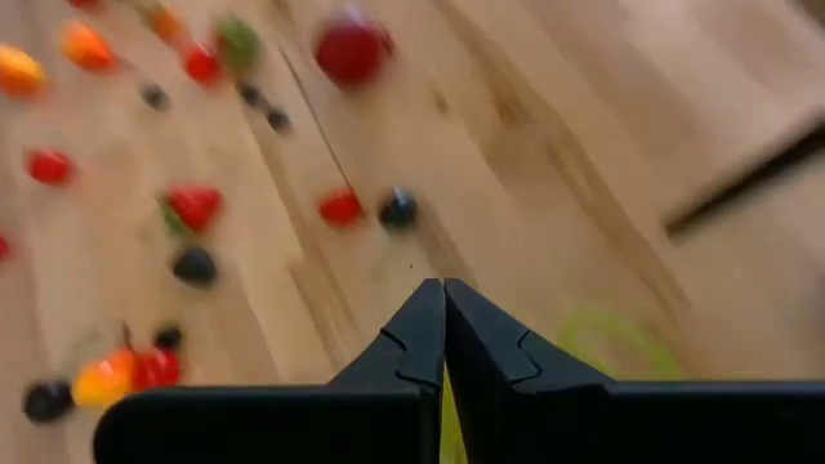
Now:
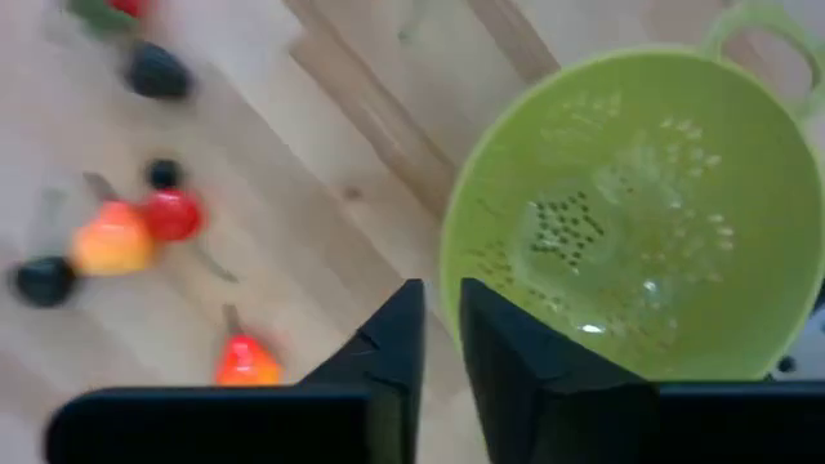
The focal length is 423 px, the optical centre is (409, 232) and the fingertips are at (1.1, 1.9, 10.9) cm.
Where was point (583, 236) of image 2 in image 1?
out of view
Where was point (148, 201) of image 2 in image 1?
[146, 354]
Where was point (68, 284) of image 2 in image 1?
[65, 407]
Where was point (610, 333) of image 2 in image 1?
out of view
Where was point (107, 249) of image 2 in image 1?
[98, 385]
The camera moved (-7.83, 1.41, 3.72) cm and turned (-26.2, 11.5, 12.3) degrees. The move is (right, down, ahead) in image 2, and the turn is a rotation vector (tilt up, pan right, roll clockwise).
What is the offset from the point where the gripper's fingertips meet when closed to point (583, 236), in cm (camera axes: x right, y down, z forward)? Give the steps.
Same point in image 1: out of view, so can't triangulate
Depth ≈ 21.2 cm
Right of the camera = (x − centre x) × depth ÷ focal length = (583 − 409) × 21.2 ÷ 423 = 8.7 cm
Down from the camera = (y − centre y) × depth ÷ focal length = (236 − 232) × 21.2 ÷ 423 = 0.2 cm
From the fingertips = (right, down, depth) − fingertips = (8.7, 0.2, 21.2) − (1.1, 1.9, 10.9) = (7.6, -1.7, 10.3) cm
Would closing now pinch that exact spot? no
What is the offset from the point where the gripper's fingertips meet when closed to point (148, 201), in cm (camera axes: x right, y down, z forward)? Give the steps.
Same point in image 1: (146, 354)
Lens distortion: small
Corrected for the turn = (146, 354) rotated by (26.2, -11.5, -12.3) degrees = (47, 229)
Disparity in x = 47 − 148 = -101 px
Pixels from centre = 47 − 409 = -362 px
Depth = (focal length × move right − pixels from centre × move ahead) ÷ disparity = (423 × (-7.83) − (-362) × 3.72) ÷ (-101) = (-3312.09 − (-1346.64)) ÷ (-101) = -1965.45 ÷ (-101) = 19.5 cm
Right of the camera = (x − centre x) × depth ÷ focal length = (148 − 409) × 19.5 ÷ 423 = -12.0 cm
Down from the camera = (y − centre y) × depth ÷ focal length = (201 − 232) × 19.5 ÷ 423 = -1.4 cm
From the fingertips = (right, down, depth) − fingertips = (-12.0, -1.4, 19.5) − (1.1, 1.9, 10.9) = (-13.1, -3.3, 8.6) cm
Would closing now pinch that exact spot? no
